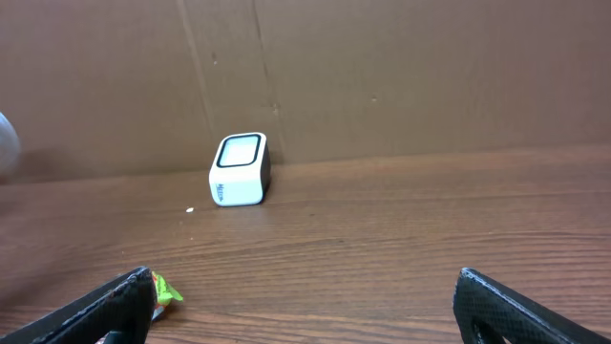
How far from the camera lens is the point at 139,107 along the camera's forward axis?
665 mm

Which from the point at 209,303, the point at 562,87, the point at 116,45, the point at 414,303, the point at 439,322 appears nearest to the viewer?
the point at 439,322

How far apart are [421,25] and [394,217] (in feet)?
1.066

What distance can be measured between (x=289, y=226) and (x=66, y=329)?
39.5cm

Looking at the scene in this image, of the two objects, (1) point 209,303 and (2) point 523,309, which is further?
(1) point 209,303

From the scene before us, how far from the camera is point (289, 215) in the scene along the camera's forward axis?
47.9cm

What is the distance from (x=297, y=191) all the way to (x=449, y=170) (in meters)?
0.266

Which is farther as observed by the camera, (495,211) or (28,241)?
(28,241)

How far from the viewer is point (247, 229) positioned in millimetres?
460

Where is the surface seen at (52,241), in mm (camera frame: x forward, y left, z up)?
(513, 420, -118)

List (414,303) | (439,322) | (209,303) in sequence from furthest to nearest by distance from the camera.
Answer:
(209,303) > (414,303) > (439,322)

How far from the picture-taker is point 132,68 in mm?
629

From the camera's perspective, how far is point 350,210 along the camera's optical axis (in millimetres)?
465

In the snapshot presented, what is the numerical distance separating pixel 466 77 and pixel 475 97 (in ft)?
0.134

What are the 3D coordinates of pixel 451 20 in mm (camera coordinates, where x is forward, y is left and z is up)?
(502, -243, 245)

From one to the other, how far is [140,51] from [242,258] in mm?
475

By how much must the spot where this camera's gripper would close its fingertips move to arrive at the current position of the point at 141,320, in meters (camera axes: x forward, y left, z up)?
(-0.007, 0.046, -0.008)

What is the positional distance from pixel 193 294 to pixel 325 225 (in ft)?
0.632

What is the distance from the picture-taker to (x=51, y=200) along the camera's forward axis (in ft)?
2.224

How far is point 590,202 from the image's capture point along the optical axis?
402 mm

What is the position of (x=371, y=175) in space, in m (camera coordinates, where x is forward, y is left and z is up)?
(0.558, -0.124, -0.008)

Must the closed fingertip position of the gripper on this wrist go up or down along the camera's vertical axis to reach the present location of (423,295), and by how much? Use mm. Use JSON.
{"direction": "down", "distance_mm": 91}

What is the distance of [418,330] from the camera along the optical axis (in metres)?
0.277

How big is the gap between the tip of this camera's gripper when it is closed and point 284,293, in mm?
264

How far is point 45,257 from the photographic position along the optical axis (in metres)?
0.471

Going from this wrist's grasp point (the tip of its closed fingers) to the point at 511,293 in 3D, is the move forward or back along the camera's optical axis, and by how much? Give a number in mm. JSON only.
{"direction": "back", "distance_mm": 21}

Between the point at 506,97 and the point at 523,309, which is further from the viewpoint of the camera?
the point at 506,97
